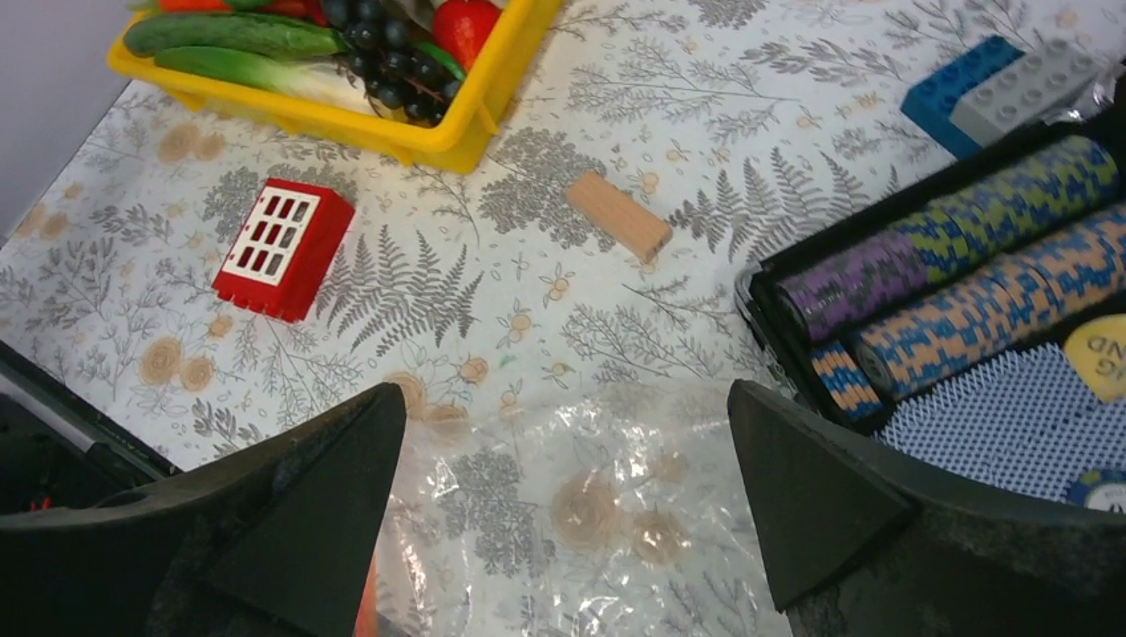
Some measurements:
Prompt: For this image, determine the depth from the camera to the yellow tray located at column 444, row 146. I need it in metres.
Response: 0.377 metres

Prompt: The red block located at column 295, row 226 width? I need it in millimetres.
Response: 69 millimetres

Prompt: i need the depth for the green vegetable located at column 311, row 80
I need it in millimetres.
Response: 431 millimetres

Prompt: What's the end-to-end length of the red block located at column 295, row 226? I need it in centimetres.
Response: 10.1 centimetres

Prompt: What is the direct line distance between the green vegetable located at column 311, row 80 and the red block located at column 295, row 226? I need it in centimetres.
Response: 11.5 centimetres

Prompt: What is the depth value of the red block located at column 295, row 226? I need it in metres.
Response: 0.415 metres

